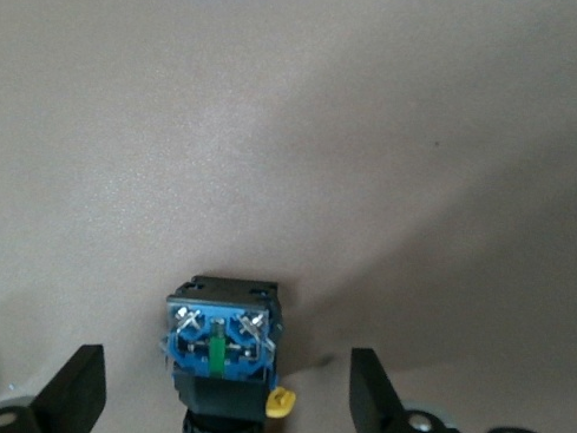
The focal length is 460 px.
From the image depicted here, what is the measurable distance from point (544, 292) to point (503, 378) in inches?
1.31

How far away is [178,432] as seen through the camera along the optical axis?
0.607 ft

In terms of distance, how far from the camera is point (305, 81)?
0.155 metres

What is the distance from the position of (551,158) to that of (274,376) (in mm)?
115

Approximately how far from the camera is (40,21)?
16.3cm

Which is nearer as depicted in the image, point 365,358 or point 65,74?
point 365,358

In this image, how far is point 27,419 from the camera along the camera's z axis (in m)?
0.108

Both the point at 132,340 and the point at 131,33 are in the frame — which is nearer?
the point at 131,33

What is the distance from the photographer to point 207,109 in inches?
6.32

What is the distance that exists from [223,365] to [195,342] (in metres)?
0.011

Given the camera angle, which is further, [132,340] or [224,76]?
[132,340]

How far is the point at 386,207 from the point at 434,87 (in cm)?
4.2

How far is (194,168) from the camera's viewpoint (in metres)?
0.165

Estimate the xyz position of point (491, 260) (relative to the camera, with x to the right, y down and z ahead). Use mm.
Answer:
(68, 14, 157)

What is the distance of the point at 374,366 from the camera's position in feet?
0.452

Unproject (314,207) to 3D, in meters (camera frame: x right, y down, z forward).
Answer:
(0.009, -0.003, 0.162)

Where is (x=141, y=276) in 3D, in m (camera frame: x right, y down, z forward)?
(-0.057, 0.023, 0.175)

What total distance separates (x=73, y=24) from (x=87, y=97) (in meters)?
0.027

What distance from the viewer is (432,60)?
0.488ft

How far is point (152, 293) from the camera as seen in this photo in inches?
6.92

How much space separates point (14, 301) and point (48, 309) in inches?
0.63
